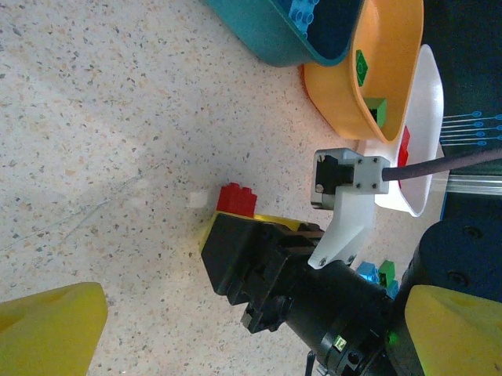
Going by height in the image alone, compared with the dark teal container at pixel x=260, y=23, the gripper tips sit lower.
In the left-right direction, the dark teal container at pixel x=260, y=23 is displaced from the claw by 0.1 inches right.
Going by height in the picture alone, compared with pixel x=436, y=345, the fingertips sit higher.
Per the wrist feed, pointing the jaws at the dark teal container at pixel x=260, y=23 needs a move up.
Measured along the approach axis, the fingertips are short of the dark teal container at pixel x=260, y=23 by 7.6 inches.
